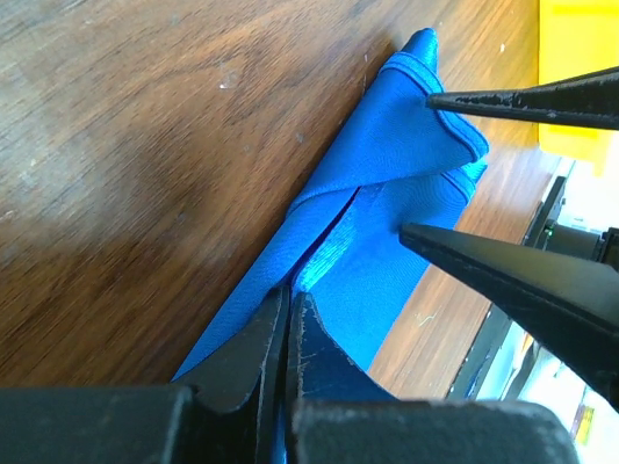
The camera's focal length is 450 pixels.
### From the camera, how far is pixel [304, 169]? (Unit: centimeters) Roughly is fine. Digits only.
15

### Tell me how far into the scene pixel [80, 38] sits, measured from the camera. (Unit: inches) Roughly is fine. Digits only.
3

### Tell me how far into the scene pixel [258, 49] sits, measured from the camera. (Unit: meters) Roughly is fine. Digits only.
0.12

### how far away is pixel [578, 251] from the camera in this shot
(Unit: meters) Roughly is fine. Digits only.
0.52

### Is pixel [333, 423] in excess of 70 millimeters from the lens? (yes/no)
no

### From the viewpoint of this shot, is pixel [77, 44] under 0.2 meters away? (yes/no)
yes

